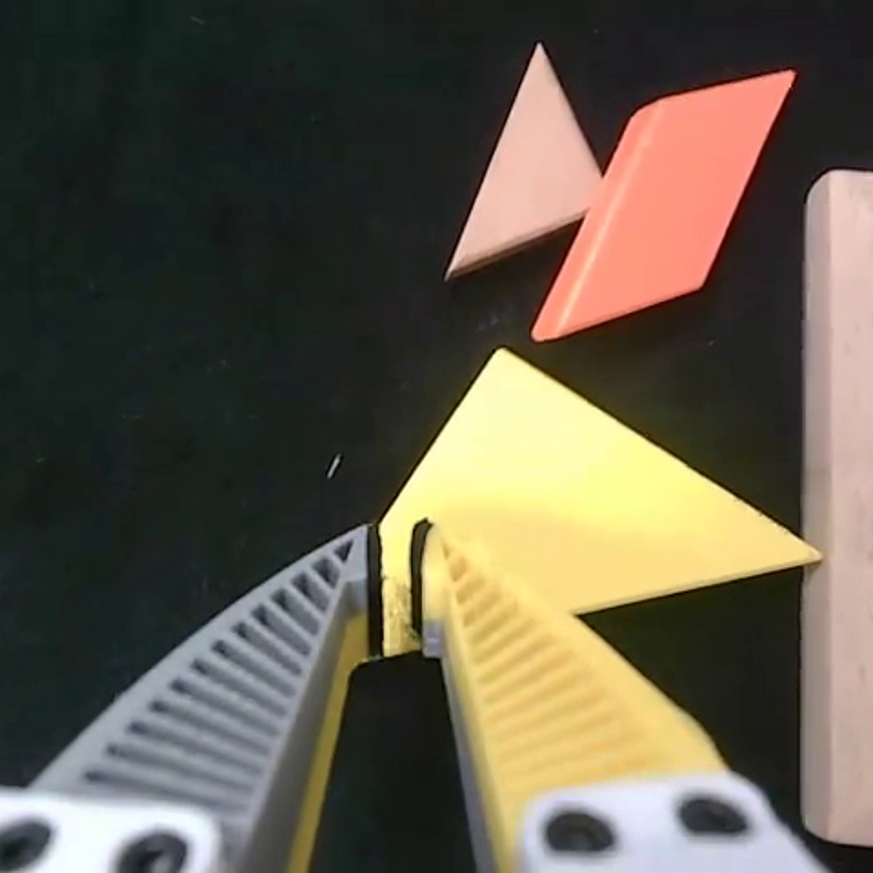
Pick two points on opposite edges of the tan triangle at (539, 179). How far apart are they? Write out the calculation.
Physical size ≈ 2.0 cm
Opposite edges: (489, 160), (591, 199)
Size in pixels = √((591 − 489)² + (199 − 160)²) = 109 px
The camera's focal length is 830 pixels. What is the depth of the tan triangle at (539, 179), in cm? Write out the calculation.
Distance from the camera = focal length × physical size ÷ size in pixels = 830 × 2.0 ÷ 109 = 15.2 cm
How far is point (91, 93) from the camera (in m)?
0.162
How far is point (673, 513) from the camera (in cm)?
13.4
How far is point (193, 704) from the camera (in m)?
0.091
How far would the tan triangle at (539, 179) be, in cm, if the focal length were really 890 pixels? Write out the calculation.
Distance from the camera = focal length × physical size ÷ size in pixels = 890 × 2.0 ÷ 109 = 16.3 cm
